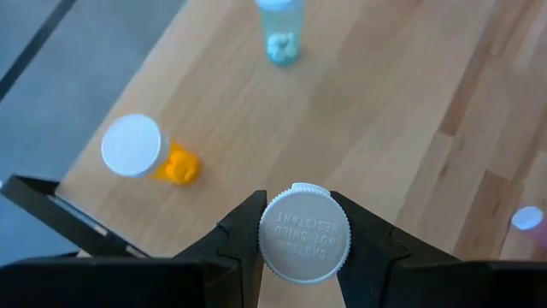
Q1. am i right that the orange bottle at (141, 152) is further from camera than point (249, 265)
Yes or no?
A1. Yes

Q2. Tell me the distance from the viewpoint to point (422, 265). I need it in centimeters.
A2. It's roughly 5.2cm from the lens.

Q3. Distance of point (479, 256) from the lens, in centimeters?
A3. 29.4cm.

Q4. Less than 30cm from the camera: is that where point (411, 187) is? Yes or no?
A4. Yes

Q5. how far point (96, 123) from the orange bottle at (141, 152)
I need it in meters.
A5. ~1.367m

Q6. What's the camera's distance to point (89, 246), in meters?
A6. 0.136m from the camera.

